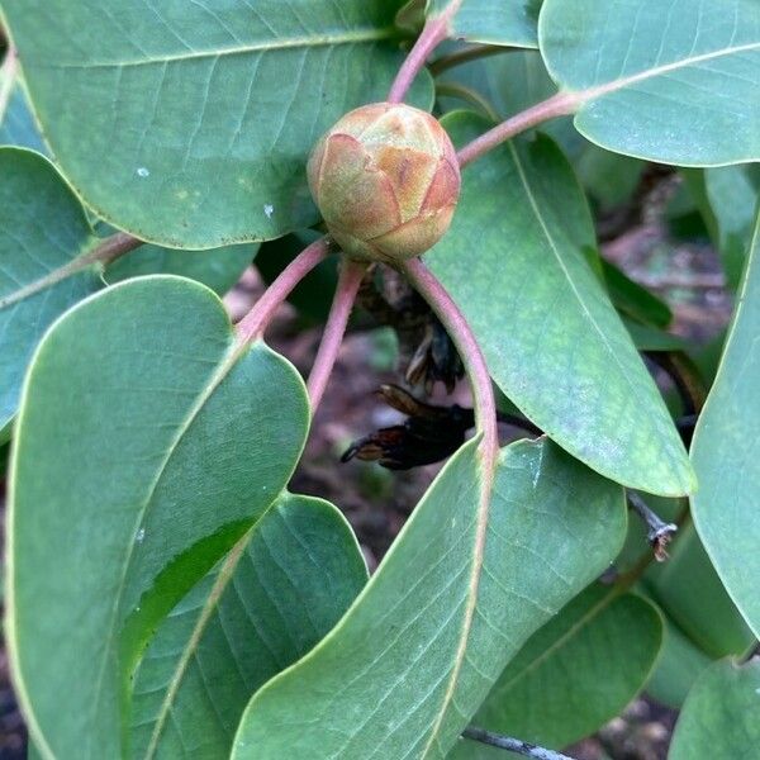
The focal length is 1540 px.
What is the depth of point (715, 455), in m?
0.23
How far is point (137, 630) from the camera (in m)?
0.20
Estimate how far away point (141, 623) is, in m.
0.20
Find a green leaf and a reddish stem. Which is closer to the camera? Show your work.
Green leaf: at (133, 489), depth ≈ 19.0 cm
Reddish stem: at (465, 355), depth ≈ 21.6 cm
Compare the depths: 19.0 < 21.6
Closer to the camera: green leaf
